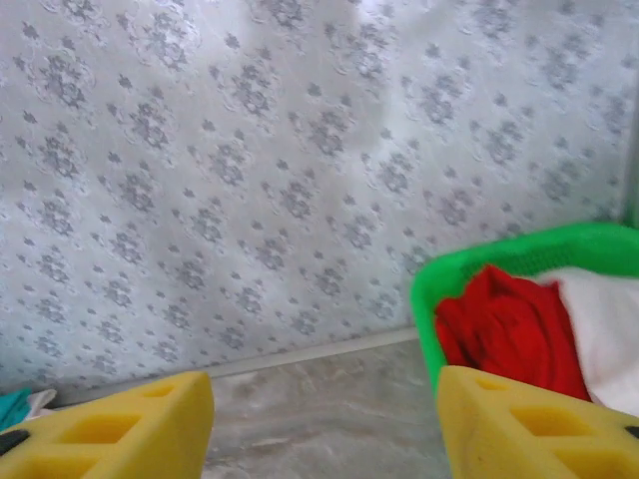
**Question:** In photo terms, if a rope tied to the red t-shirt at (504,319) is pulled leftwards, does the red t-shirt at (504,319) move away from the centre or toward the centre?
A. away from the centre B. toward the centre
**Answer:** B

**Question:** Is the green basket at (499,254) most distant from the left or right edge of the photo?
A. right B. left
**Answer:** B

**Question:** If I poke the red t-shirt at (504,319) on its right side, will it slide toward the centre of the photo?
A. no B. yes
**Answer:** B

